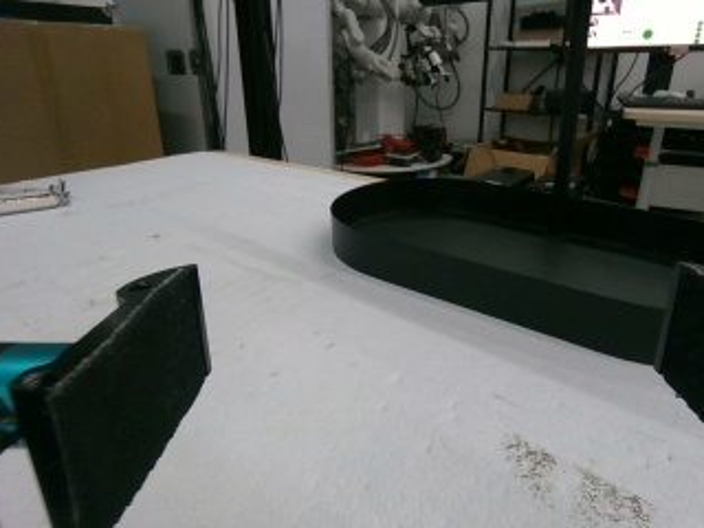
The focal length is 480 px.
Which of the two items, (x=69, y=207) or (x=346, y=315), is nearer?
(x=346, y=315)

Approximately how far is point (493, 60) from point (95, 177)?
10.971ft

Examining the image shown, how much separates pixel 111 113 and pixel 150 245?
1797 mm

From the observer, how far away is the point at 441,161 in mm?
3285

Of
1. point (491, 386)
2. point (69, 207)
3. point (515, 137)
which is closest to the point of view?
point (491, 386)

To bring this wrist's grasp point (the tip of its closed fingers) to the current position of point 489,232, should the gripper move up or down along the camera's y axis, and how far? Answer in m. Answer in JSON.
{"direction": "up", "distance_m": 0.032}

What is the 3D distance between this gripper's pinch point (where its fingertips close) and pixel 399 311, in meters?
0.161

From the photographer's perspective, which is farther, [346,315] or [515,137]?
[515,137]

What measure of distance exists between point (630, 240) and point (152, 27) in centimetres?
243.6

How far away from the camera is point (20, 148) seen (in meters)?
1.707

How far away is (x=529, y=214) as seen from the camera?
38.3 cm

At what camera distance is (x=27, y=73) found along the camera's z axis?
166.3 cm

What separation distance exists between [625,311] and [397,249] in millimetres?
129

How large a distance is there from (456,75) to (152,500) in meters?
3.715

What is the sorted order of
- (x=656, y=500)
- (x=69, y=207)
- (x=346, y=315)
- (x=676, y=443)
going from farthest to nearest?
(x=69, y=207) > (x=346, y=315) > (x=676, y=443) > (x=656, y=500)

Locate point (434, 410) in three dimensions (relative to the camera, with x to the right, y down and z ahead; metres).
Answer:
(0.034, 0.060, 0.195)

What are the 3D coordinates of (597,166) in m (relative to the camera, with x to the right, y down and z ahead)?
(1.369, -0.546, 2.577)

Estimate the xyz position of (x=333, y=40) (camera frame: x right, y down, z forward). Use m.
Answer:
(-0.105, -1.315, 2.816)

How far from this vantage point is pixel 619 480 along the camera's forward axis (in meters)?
0.157

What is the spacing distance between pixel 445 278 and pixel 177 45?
231.4cm

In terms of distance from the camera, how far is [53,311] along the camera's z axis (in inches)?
11.17

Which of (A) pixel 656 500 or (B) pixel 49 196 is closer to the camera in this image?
(A) pixel 656 500

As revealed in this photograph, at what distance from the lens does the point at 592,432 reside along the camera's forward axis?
7.04 inches

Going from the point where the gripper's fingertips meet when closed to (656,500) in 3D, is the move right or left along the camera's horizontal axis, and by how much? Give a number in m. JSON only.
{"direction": "right", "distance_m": 0.084}

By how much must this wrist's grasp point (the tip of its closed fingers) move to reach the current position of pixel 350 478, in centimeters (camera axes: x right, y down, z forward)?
(-1.6, 6.8, 5.4)

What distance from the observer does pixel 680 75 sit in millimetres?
2408

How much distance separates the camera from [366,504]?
155mm
